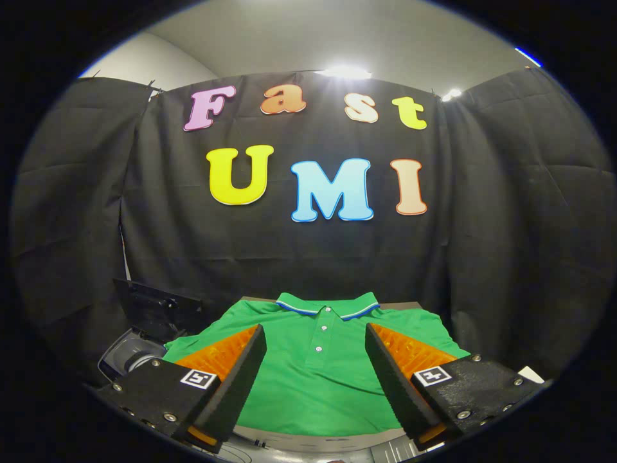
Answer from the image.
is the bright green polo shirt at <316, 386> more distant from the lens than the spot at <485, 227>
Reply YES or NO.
NO

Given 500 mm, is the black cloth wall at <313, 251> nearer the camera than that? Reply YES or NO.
NO

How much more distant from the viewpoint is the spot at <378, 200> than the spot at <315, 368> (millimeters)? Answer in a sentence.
Relative to the camera, the spot at <378, 200> is deeper than the spot at <315, 368> by 688 mm.

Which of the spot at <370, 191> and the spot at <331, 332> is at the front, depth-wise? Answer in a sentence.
Comparing the spot at <370, 191> and the spot at <331, 332>, the smaller distance from the camera belongs to the spot at <331, 332>.

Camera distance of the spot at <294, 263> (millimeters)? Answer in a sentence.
The spot at <294, 263> appears at a camera distance of 921 mm.

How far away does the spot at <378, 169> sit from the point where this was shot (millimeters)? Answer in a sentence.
The camera sees the spot at <378, 169> at a depth of 891 mm.

